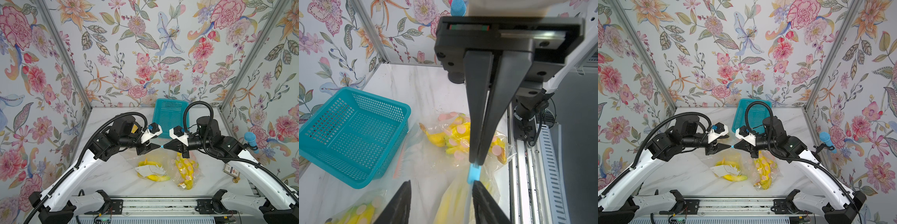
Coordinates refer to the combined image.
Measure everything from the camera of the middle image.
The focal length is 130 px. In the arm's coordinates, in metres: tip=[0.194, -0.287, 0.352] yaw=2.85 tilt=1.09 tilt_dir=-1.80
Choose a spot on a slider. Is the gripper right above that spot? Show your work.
Slider: at (473, 173)
Going straight down, the gripper lands at: (456, 208)
Error right in the picture ~ 0.023 m
Error up in the picture ~ 0.009 m
Picture right, in the arm's axes = (cos(yaw), sin(yaw)) = (cos(2.85), sin(2.85)) = (-0.958, 0.287)
Picture up, in the arm's axes = (-sin(yaw), cos(yaw)) = (-0.287, -0.958)
Move = error right * picture right + error up * picture up = 0.023 * (-0.958, 0.287) + 0.009 * (-0.287, -0.958) = (-0.025, -0.002) m
Goal = tip + move = (0.194, -0.287) + (-0.025, -0.002) = (0.169, -0.289) m
Distance to move = sqrt((-0.025)**2 + (-0.002)**2) = 0.025 m
Lined up (within 0.02 m)? 0.025 >= 0.02, so no
